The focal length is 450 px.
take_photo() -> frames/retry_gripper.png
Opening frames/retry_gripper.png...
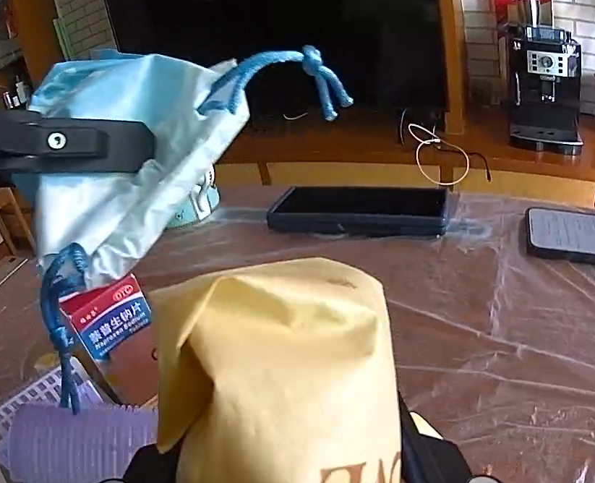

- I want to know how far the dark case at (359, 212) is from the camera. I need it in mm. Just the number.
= 381
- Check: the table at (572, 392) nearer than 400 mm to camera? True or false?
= True
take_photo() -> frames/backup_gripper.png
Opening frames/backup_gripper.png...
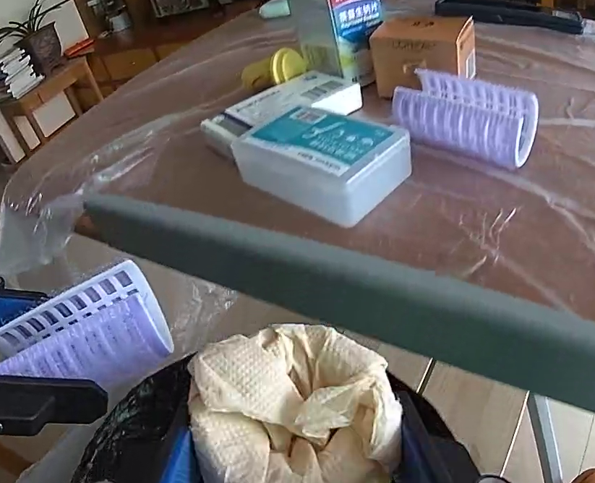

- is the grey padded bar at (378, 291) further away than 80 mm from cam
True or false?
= True
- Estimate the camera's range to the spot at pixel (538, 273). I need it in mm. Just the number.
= 164
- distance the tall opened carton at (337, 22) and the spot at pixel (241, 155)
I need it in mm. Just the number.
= 120
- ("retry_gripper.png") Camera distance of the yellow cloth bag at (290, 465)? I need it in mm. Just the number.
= 68
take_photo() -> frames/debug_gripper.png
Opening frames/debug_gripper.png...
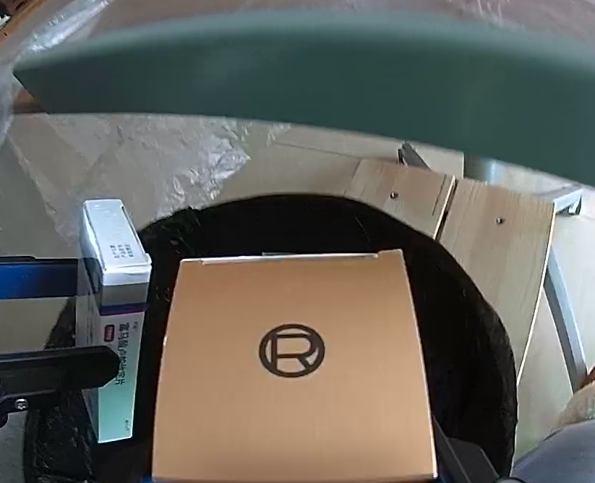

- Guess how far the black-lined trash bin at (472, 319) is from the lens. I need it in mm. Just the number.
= 170
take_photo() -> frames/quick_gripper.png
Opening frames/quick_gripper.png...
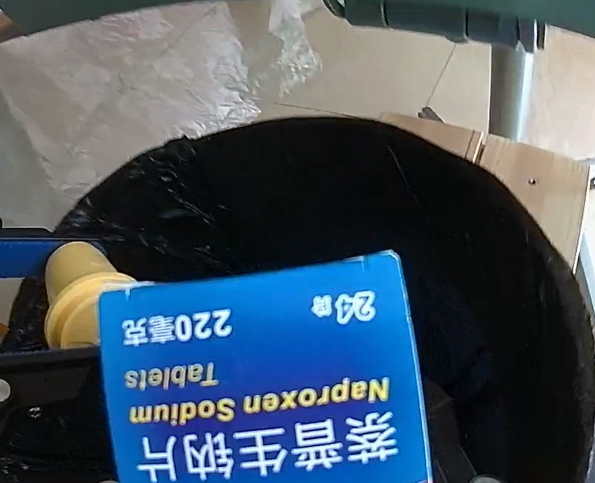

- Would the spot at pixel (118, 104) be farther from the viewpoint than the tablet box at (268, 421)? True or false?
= True
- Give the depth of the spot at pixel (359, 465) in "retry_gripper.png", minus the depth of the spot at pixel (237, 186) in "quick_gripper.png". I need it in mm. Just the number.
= -149
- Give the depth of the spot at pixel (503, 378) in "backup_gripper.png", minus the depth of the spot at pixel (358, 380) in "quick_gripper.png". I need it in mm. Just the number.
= 83
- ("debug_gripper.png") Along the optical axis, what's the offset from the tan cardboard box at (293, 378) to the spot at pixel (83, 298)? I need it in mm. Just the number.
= 54
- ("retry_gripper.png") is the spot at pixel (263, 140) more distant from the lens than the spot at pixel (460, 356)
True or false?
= True
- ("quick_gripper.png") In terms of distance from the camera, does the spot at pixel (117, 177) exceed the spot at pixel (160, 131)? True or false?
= False
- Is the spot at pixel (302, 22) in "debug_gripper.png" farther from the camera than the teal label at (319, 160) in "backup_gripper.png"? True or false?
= False
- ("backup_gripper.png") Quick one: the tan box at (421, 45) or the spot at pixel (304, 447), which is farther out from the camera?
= tan box at (421, 45)
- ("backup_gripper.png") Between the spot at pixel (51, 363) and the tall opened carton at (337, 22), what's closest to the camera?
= spot at pixel (51, 363)
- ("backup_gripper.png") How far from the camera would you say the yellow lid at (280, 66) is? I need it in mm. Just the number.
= 306
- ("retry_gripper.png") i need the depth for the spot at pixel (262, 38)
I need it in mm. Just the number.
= 1423
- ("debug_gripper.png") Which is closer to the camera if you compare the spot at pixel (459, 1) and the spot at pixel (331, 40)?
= spot at pixel (331, 40)
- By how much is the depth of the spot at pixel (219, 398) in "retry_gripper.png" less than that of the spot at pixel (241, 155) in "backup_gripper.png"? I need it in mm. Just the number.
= 167
